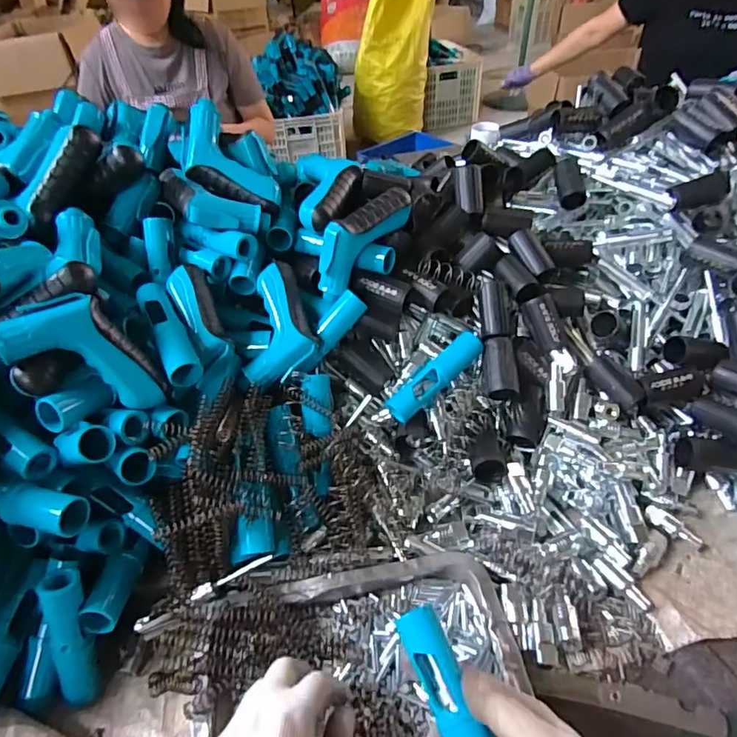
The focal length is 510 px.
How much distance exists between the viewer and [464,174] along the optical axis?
2.043ft

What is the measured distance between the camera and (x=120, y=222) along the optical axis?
0.536 meters

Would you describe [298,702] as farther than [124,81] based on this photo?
No

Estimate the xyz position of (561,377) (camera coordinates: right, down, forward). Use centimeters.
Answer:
(20.7, 0.9, 55.0)

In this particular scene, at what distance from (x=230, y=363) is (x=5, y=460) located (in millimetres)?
199

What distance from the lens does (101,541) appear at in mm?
433

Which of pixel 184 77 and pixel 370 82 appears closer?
pixel 184 77

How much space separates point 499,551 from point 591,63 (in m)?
2.420

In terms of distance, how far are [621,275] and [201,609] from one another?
60.4 cm

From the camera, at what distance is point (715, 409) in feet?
1.742

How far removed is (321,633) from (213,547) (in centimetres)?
12.0

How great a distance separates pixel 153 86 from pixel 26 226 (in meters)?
0.965

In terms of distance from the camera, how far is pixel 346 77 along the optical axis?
2.570 meters

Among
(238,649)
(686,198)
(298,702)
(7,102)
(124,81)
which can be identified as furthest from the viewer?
(7,102)

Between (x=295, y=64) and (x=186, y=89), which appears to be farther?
(x=295, y=64)

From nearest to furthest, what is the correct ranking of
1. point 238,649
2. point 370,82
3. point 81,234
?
point 238,649 < point 81,234 < point 370,82

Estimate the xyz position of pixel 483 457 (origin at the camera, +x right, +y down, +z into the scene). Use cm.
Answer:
(11.4, 8.8, 51.0)

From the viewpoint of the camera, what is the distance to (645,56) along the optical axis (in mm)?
1515

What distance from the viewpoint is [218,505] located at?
0.440 metres

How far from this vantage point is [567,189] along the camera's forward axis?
64.4cm

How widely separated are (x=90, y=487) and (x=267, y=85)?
222.6cm

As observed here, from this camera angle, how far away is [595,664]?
0.433 metres

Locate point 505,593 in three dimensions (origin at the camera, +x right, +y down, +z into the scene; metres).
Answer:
(0.121, 0.198, 0.456)
